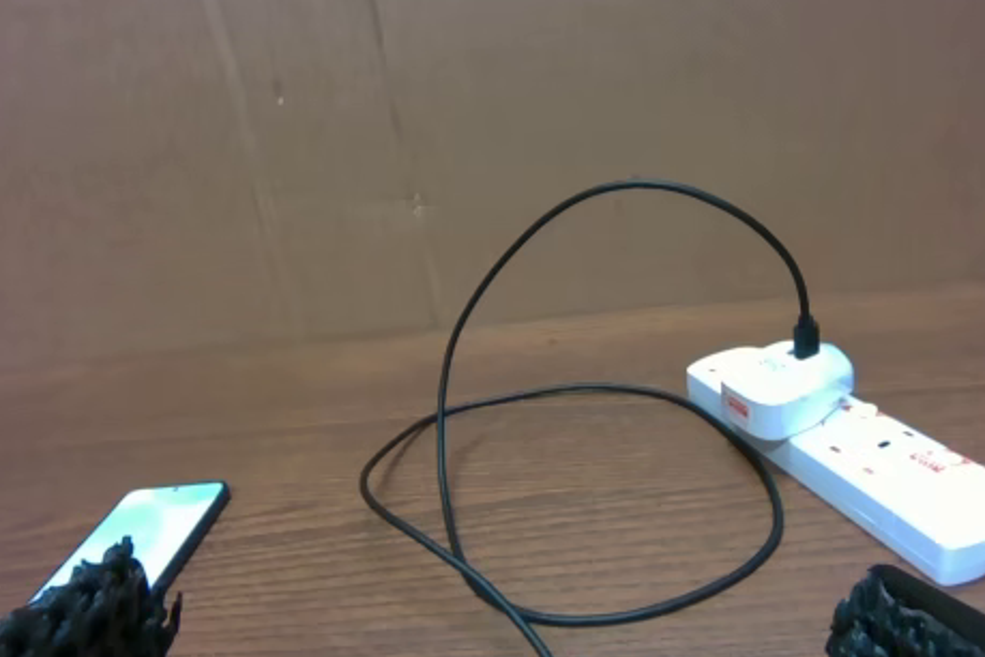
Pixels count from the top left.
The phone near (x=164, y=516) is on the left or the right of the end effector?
left
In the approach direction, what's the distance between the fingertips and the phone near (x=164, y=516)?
About 27.8 cm along the axis.
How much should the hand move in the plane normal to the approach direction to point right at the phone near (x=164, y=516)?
Shift 22.4 cm to the left and 20.9 cm down.
